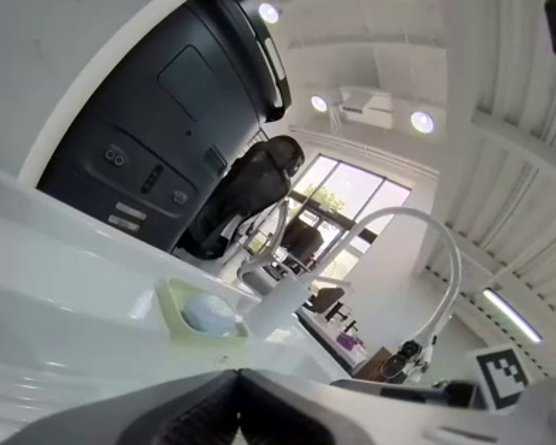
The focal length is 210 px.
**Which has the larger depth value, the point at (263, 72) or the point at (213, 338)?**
point at (263, 72)

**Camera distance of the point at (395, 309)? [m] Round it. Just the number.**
4.34

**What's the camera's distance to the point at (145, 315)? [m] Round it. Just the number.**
0.16

